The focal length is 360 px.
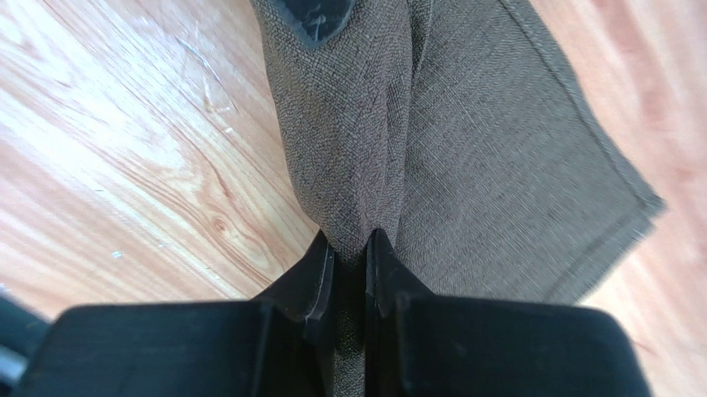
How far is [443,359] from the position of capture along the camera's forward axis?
0.031m

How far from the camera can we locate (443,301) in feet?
0.112

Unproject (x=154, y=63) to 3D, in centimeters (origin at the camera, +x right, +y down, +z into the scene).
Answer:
(-7.0, -4.9, 12.7)

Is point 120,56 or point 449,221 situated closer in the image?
point 120,56

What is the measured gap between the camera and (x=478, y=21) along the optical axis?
0.482 feet

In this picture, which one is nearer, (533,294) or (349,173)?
(349,173)

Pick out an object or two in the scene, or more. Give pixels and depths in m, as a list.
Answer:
- napkin (481, 165): 0.166 m

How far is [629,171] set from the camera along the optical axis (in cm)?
18.7

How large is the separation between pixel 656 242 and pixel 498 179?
4.76 inches

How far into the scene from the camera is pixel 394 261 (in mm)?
106

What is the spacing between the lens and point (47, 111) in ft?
0.407

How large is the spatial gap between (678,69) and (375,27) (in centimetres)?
17.2

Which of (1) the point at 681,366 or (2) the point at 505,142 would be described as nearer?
(2) the point at 505,142

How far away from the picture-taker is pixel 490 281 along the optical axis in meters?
0.184

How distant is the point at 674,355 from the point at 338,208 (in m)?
0.272

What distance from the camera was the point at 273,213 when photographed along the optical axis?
15.1 centimetres

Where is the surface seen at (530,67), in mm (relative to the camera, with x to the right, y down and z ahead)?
(81, -58, 158)

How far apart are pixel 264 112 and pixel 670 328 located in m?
0.285
